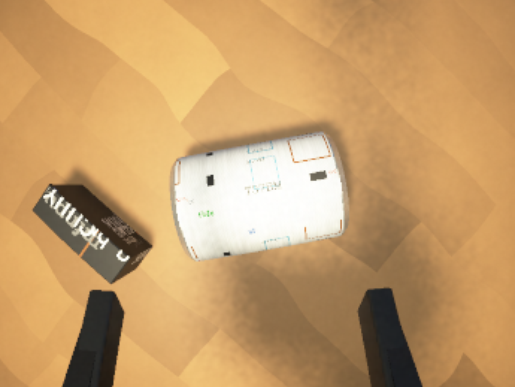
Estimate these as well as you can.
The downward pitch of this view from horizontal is 88 deg.
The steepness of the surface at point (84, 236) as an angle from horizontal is 0 deg.
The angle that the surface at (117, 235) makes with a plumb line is 1 deg.
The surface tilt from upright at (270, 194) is 89 deg.
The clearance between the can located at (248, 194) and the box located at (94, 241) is 3.8 centimeters.
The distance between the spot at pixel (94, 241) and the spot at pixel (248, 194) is 11.3 centimeters.
